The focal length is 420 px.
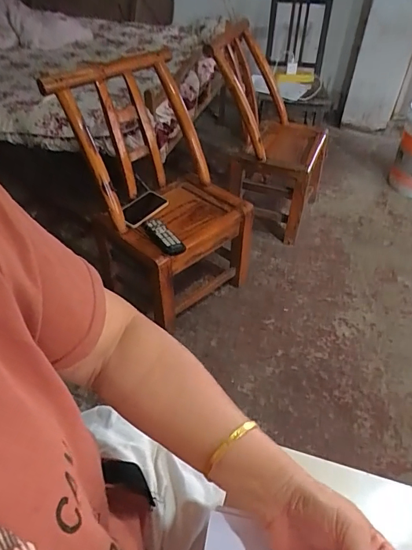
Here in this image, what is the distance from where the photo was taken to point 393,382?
1242 millimetres

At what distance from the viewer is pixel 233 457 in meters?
0.355

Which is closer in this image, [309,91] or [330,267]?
[330,267]

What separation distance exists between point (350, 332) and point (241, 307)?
0.365 metres

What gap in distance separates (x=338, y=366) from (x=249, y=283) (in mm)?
400

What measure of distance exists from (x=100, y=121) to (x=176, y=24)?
1200mm

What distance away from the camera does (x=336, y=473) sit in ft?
1.385

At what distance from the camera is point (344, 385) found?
1228 millimetres

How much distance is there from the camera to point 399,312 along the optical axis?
1.412 meters

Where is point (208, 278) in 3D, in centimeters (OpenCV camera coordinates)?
(0.7, 1.3, 149.7)

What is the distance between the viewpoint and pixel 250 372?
49.34 inches

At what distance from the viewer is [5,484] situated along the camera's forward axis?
0.221m

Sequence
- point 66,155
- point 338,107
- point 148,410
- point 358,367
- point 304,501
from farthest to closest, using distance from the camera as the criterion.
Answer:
1. point 338,107
2. point 66,155
3. point 358,367
4. point 148,410
5. point 304,501

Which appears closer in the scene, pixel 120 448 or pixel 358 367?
pixel 120 448

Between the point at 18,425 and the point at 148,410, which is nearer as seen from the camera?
the point at 18,425

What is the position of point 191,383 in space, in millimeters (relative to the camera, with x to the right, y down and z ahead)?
(-14, 102, 394)

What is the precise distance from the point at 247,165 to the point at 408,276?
2.359 ft

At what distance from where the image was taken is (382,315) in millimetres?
1410

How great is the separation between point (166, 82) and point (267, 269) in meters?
0.731

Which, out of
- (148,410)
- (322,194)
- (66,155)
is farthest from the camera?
(322,194)

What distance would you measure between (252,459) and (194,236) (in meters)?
0.892

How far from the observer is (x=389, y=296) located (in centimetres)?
146.7

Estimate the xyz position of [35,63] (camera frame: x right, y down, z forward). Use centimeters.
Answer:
(-79.2, -98.0, 193.9)
